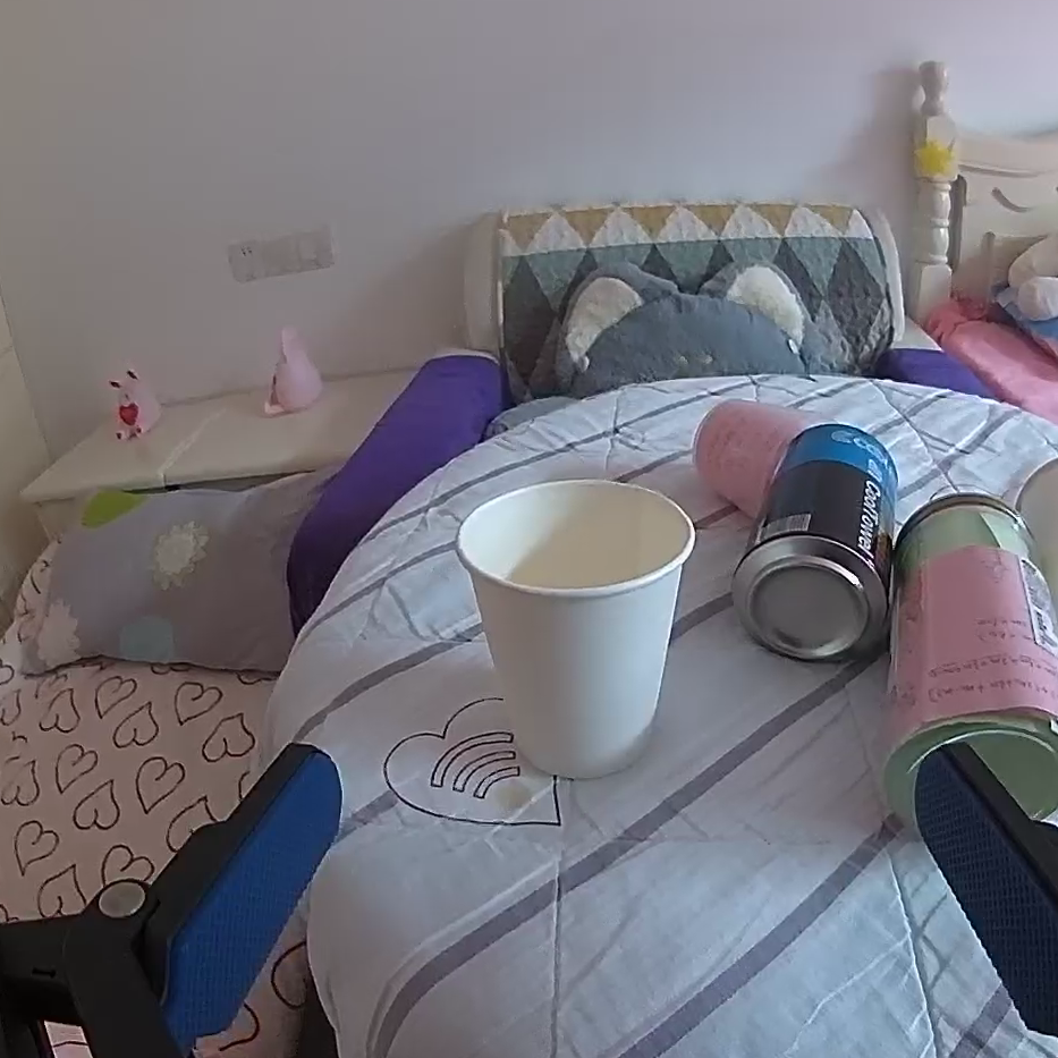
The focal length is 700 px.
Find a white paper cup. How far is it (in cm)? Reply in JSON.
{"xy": [577, 625], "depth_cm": 19.9}
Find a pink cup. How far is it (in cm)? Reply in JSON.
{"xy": [742, 449], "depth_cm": 36.8}
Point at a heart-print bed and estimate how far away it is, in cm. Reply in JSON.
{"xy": [50, 778], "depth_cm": 72.7}
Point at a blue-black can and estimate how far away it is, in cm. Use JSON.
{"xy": [827, 540], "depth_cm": 26.3}
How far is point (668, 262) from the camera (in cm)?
110.1
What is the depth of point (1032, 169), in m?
1.080
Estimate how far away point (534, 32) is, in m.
1.033
